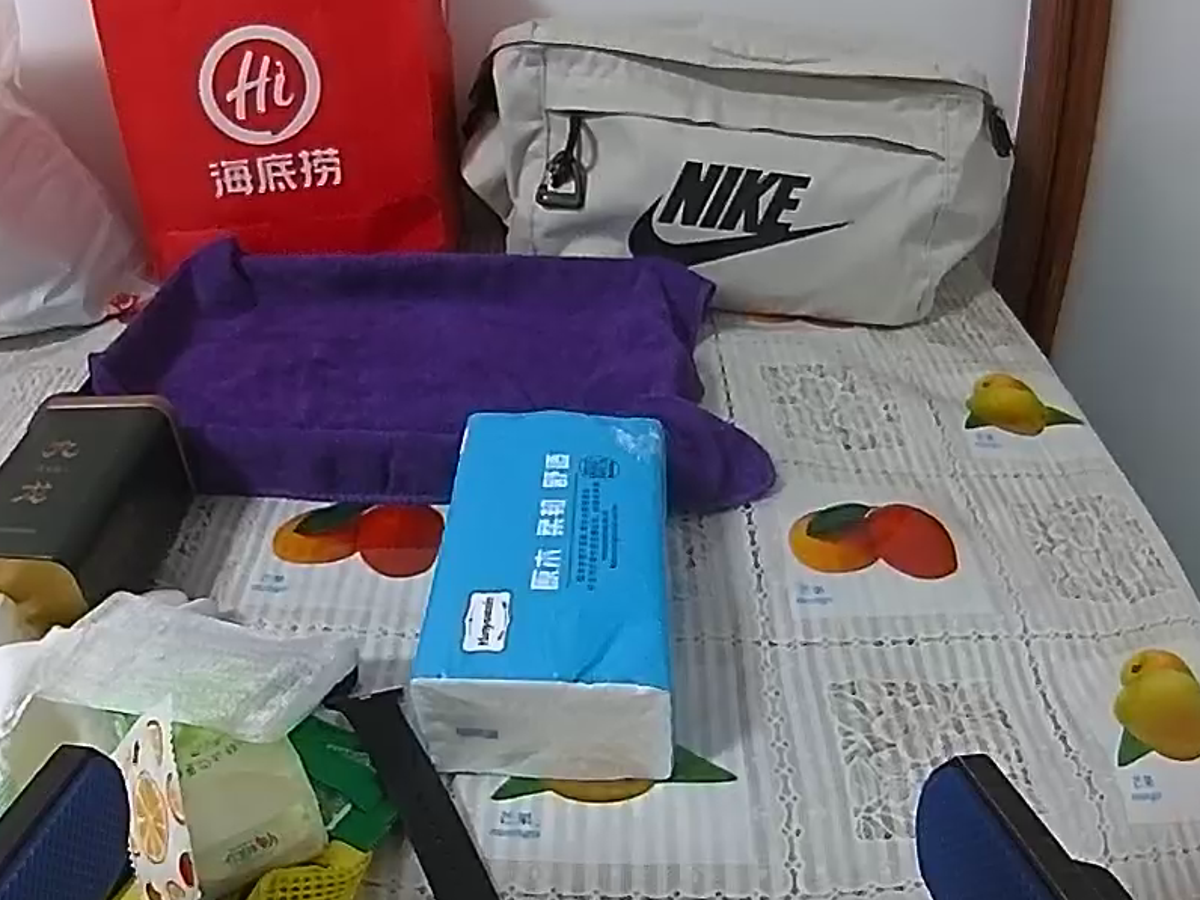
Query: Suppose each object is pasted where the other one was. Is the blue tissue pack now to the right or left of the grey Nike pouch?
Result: right
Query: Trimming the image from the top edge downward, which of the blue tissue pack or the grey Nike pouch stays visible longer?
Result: the blue tissue pack
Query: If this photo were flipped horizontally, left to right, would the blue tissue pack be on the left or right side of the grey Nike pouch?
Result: right
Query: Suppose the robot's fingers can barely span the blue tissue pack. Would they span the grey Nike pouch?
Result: no
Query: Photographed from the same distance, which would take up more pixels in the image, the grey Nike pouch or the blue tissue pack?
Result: the grey Nike pouch
